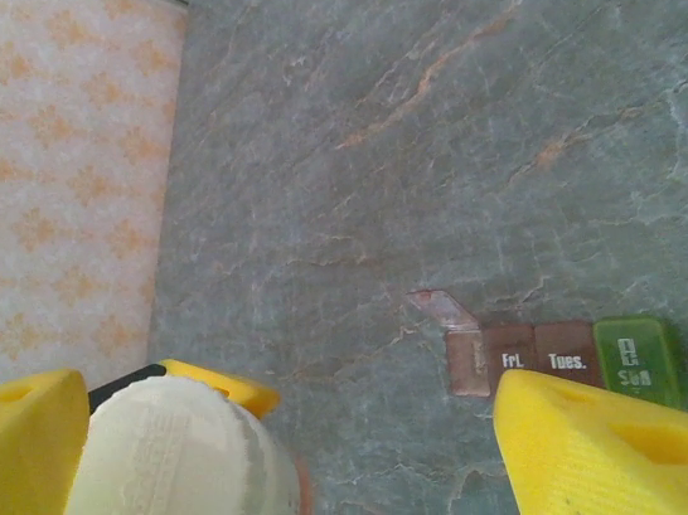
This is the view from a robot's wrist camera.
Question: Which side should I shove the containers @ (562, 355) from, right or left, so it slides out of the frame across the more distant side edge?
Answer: Right.

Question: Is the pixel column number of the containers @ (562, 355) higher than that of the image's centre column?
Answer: Yes.

